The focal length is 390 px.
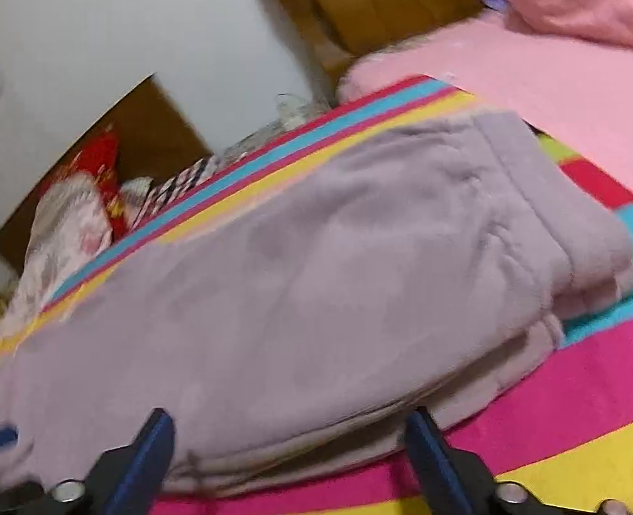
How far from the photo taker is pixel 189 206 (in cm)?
55.3

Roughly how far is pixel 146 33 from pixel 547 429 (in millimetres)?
1780

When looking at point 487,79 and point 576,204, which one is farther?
point 487,79

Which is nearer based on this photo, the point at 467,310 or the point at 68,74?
the point at 467,310

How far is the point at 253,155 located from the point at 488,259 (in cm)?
48.4

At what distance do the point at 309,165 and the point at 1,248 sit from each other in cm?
231.3

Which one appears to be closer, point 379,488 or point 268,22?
point 379,488

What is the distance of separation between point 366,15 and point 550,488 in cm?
148.9

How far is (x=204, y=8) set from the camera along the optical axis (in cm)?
131.0

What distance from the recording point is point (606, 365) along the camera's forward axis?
0.12 m

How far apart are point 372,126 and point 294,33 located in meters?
1.25

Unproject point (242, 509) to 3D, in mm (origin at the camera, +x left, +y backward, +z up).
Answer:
(32, -144, -111)

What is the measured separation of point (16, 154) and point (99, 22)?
0.82 meters

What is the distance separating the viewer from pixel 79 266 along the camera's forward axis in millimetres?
1141

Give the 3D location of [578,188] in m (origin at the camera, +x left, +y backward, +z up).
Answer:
(-0.140, -0.172, 0.042)

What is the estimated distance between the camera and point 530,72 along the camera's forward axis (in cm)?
60.4

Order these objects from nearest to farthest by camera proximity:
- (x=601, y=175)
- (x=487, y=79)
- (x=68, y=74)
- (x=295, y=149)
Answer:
1. (x=601, y=175)
2. (x=295, y=149)
3. (x=487, y=79)
4. (x=68, y=74)

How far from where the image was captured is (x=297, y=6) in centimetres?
125.8

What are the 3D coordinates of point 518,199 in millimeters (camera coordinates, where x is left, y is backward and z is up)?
(-104, -181, 33)

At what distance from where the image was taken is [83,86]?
1415mm

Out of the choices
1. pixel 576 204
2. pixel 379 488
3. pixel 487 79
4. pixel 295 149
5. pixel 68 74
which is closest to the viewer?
pixel 379 488

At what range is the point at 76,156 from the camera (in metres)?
1.50

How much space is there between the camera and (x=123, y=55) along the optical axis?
1373mm
